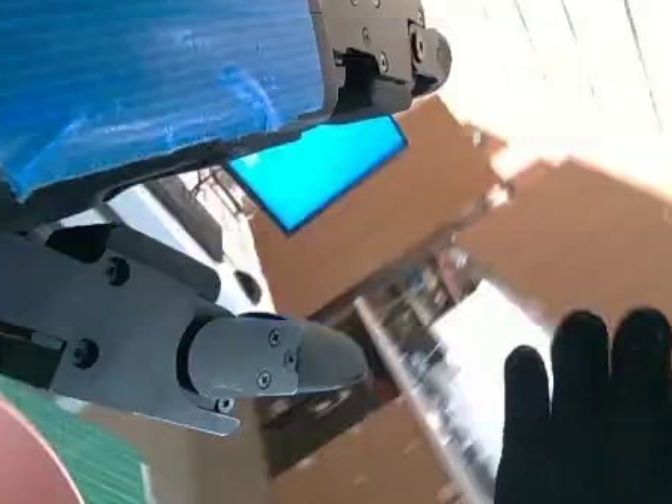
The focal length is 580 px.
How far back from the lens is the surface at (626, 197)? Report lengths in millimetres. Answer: 3277 mm
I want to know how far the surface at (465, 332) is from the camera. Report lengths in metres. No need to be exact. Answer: 3.06 m
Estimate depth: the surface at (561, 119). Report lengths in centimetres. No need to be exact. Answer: 445 cm
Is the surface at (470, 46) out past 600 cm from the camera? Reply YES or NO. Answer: NO
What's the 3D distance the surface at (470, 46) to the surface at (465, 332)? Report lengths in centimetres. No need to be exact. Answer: 240 cm
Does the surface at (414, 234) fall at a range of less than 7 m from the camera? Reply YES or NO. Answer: YES
